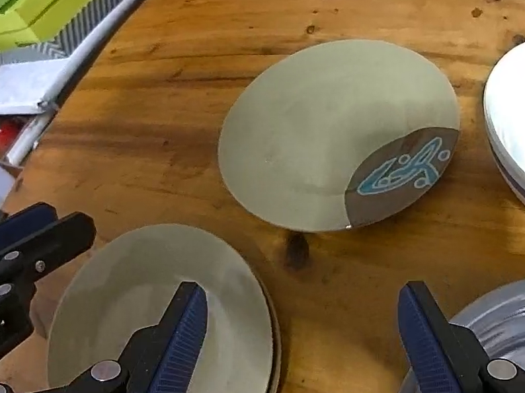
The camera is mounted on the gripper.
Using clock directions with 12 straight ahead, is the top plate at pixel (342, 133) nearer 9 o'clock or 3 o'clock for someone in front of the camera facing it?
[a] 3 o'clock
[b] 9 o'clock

[b]

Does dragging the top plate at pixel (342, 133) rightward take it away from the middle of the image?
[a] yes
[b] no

[a]

